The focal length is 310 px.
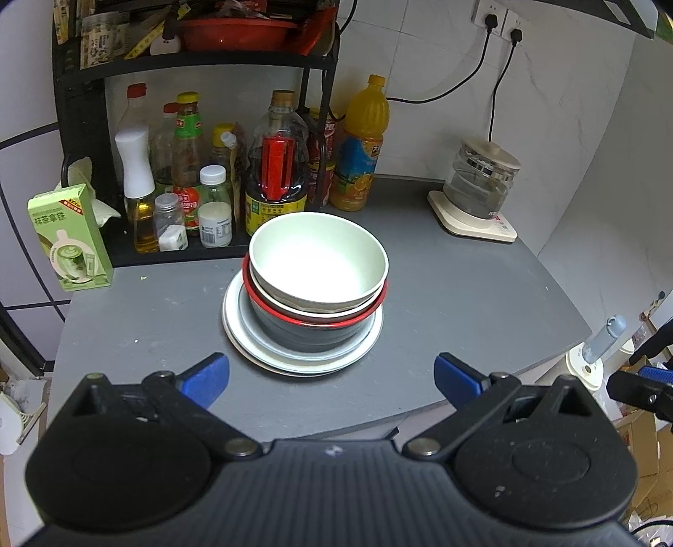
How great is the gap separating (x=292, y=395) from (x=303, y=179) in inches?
12.22

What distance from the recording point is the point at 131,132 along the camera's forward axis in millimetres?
332

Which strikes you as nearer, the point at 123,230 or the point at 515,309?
the point at 123,230

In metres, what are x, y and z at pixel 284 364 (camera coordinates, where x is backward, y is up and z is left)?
(-0.336, -0.095, 0.055)

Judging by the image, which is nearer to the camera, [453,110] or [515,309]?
[515,309]

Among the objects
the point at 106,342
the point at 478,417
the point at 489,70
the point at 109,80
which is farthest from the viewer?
the point at 489,70

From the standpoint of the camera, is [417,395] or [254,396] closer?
[254,396]

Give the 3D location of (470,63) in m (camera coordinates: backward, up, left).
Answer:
(-0.546, 0.496, -0.313)

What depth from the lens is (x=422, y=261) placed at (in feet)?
1.920

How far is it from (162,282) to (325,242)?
10.31 inches

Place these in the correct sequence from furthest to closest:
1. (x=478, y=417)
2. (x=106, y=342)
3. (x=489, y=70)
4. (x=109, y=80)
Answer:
(x=489, y=70), (x=109, y=80), (x=106, y=342), (x=478, y=417)

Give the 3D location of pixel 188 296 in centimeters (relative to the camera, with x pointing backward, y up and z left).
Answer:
(-42.6, -2.6, 21.4)

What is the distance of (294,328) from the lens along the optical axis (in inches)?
12.57

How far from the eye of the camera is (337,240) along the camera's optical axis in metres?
0.391

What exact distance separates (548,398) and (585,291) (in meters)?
1.346

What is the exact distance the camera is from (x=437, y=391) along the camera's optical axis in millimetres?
386

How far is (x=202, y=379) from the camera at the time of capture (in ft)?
0.348

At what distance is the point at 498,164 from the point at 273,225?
0.497 m

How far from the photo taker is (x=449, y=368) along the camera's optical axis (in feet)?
0.389

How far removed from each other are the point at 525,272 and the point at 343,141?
50.3cm

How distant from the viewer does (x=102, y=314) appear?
367 millimetres

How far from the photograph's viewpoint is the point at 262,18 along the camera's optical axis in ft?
0.971

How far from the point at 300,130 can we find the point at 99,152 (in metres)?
0.406
